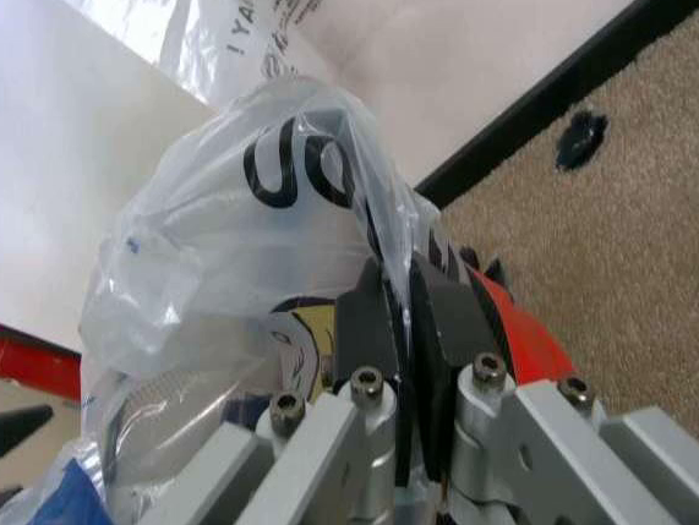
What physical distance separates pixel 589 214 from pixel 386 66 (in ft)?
0.811

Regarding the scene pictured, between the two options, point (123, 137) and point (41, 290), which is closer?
point (123, 137)

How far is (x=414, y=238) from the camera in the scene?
0.140 metres

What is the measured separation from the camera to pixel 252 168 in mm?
152

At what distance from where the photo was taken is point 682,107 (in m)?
0.383

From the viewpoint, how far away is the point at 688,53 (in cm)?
39.2

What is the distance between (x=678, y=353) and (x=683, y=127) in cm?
16.7

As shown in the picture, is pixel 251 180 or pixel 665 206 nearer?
pixel 251 180

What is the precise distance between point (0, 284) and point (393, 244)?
32.74 inches

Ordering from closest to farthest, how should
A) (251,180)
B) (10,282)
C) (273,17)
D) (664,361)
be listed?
(251,180) < (664,361) < (273,17) < (10,282)

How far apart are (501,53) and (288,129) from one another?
0.367 m

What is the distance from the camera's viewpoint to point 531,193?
18.67 inches

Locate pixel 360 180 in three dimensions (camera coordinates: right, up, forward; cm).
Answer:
(0.4, 2.2, 14.1)

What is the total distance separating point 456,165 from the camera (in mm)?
522

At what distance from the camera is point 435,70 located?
0.445 m

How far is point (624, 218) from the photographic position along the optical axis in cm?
39.0

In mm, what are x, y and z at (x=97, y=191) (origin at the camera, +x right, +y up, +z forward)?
(-351, 74, 554)

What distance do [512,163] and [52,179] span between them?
610mm

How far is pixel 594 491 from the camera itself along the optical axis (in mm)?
60

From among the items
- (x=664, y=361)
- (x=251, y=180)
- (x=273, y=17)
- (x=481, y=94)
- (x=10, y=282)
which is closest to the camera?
(x=251, y=180)

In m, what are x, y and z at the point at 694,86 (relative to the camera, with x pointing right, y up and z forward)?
(0.332, 0.127, 0.380)

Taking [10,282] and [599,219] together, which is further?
[10,282]

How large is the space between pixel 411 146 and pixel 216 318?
396mm
